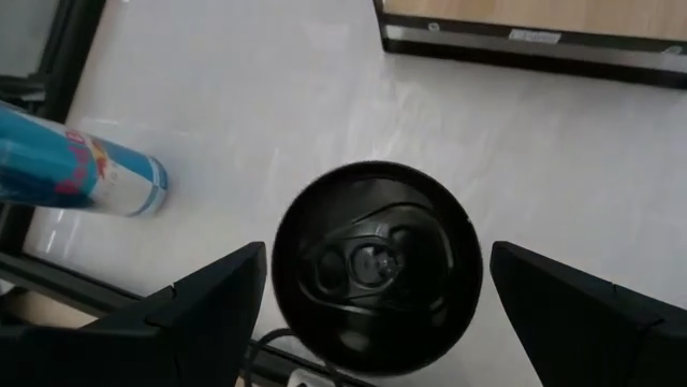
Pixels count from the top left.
### Can you tell how far the surface at (x=382, y=158) is from the camera?
A) 14.8 cm
B) 23.7 cm
B

### Q: distance between the surface at (x=32, y=54) and the surface at (x=28, y=190)?
A) 41.8 cm
B) 12.6 cm
C) 23.0 cm
C

### Check whether the distance from the camera to the surface at (x=583, y=251) exceeds 40 cm.
A) Yes
B) No
B

### Is the surface at (x=32, y=54) less than 52 cm away from where the picture was taken?
A) Yes
B) No
A

### The surface at (x=289, y=60) and the surface at (x=237, y=102): distance?
A) 5.3 cm
B) 1.1 cm
C) 2.4 cm
D) 0.5 cm
A

### I need to know: is the surface at (x=28, y=190) over 8.1 cm from the camera?
A) No
B) Yes
B

### camera to the surface at (x=289, y=60) distance pls
A) 27.2 cm
B) 47.7 cm
C) 15.5 cm
A

### The surface at (x=237, y=102) or the surface at (x=467, y=133), farther from camera?
A) the surface at (x=467, y=133)
B) the surface at (x=237, y=102)
B

